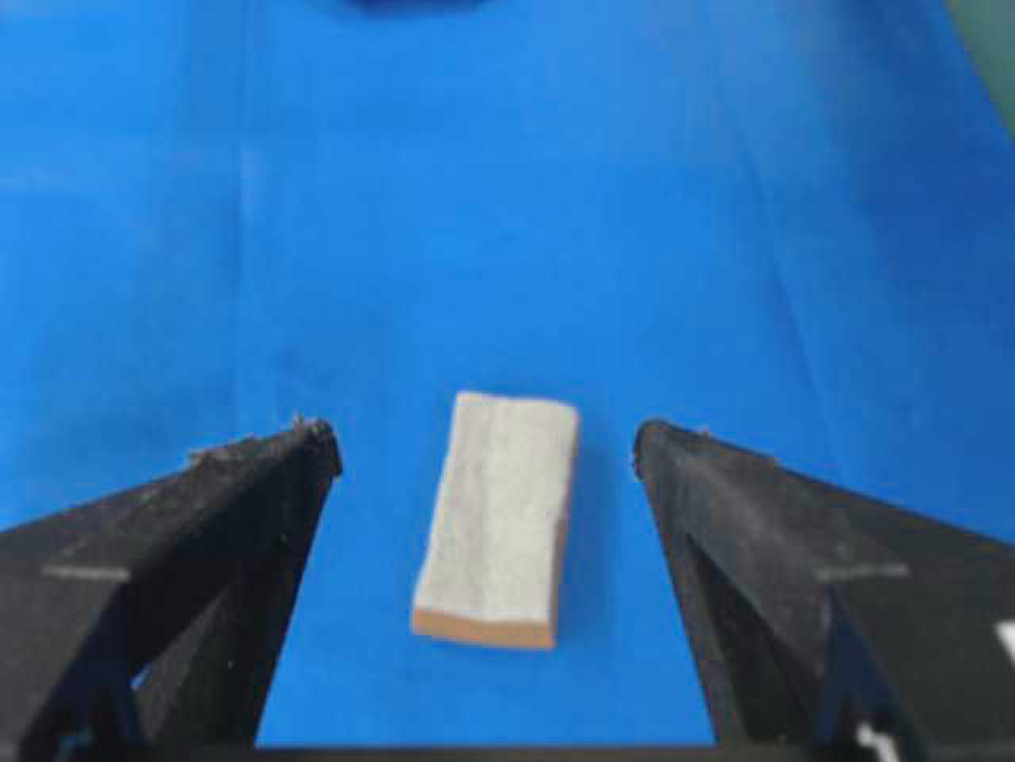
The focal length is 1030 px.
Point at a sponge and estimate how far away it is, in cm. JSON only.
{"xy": [497, 518], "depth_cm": 42.7}
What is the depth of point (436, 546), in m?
0.419
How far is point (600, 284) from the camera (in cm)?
52.9
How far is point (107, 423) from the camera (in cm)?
48.7
